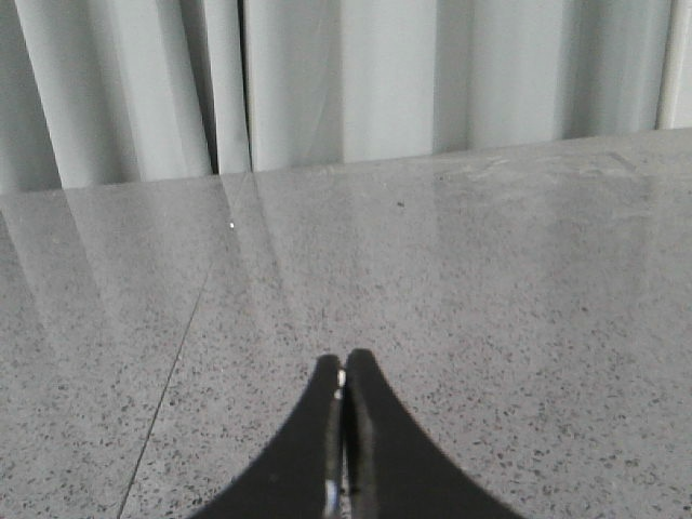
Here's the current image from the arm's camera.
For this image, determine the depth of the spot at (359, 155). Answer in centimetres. The depth is 72.3 centimetres.
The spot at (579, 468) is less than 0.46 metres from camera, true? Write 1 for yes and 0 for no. 1
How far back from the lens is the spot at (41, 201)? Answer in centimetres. Maybe 62.9 centimetres.
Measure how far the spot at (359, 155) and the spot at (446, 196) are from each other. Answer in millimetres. ~219 millimetres
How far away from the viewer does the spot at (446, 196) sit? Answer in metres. Approximately 0.533 metres.
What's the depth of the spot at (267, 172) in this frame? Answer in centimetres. It's about 67.9 centimetres away.
